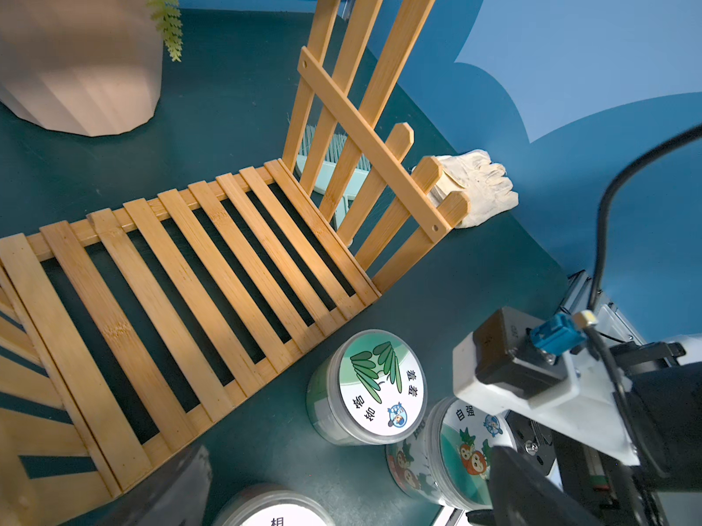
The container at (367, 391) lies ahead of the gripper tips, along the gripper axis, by 0.10 m.
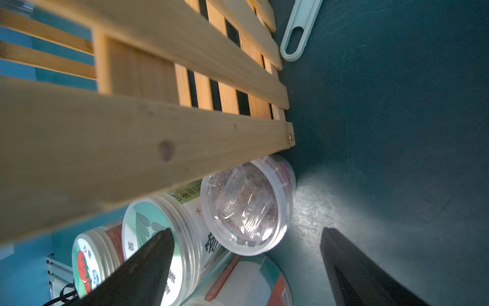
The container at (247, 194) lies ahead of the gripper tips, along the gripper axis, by 0.03 m.
